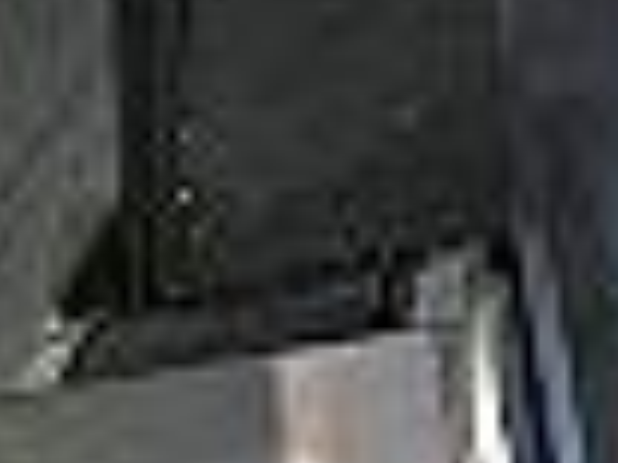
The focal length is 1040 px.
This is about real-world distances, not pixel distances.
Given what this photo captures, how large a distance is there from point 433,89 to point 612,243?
0.105 metres

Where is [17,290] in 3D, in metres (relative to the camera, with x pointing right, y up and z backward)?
(-0.130, -0.028, -0.492)

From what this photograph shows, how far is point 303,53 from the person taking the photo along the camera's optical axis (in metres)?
0.477

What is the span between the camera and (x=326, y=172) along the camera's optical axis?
45.9 centimetres

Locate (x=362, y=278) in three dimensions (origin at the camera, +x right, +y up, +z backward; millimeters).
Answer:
(20, -17, -366)

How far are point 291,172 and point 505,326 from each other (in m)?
0.151

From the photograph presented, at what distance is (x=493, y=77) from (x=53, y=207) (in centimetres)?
20.8

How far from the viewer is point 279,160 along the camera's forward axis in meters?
0.471

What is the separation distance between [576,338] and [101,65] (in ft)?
0.820

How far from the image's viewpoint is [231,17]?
1.642 feet

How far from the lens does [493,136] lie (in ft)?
1.397

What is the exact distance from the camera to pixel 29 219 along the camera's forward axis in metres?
0.495

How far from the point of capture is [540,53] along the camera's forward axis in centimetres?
41.9

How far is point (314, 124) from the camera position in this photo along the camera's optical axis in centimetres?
46.6

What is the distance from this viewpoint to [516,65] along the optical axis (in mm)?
423

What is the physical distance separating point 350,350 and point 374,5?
22.8 centimetres

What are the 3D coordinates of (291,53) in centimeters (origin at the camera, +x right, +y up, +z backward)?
(-0.6, 8.1, -48.1)
